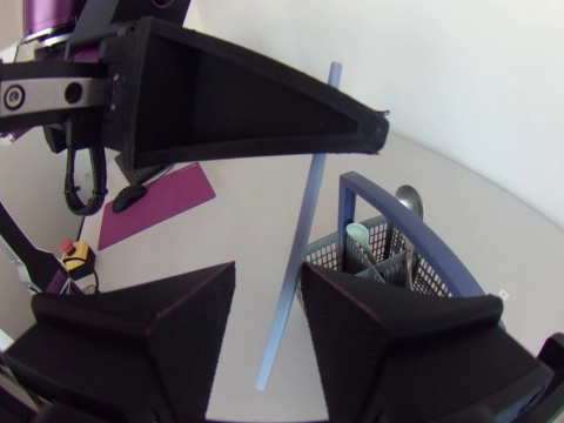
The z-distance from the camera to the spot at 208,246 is 52.1 cm.
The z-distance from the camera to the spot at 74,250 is 48.3 cm.
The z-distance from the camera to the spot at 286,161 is 73.0 cm.
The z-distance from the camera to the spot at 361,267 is 30.3 cm.
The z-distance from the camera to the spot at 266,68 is 9.4 cm.
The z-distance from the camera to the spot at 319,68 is 94.6 cm.
